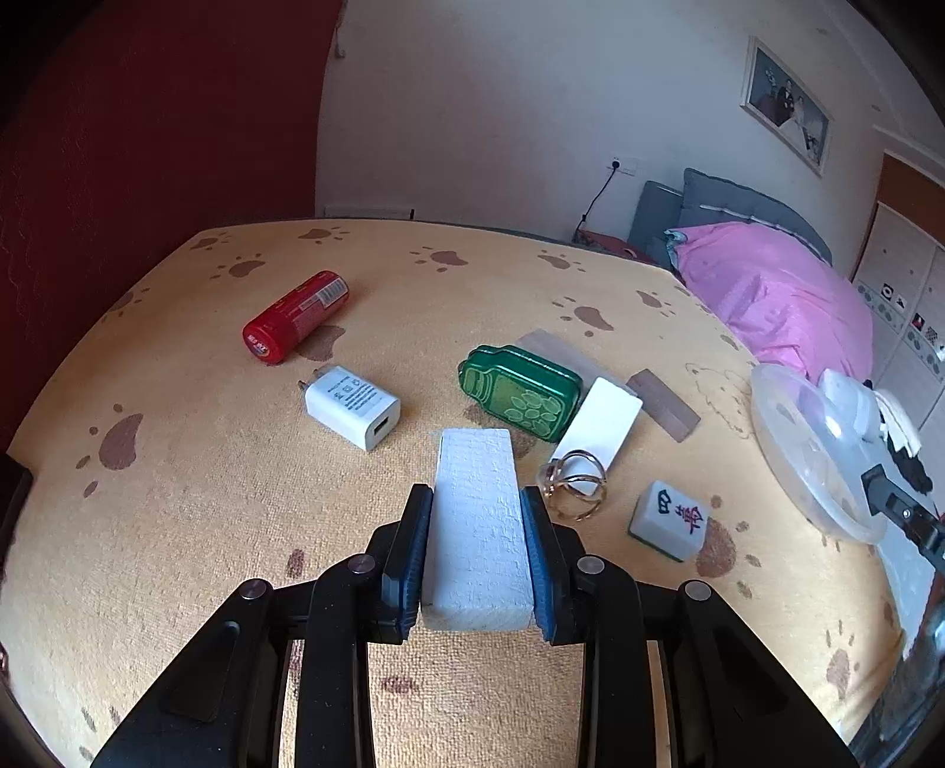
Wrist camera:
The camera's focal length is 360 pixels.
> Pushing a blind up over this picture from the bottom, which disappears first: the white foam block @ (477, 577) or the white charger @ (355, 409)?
the white foam block
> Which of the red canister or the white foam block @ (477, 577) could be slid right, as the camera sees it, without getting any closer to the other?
the white foam block
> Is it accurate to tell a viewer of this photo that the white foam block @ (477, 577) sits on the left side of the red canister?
no
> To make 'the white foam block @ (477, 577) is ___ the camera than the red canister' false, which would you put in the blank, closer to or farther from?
farther from
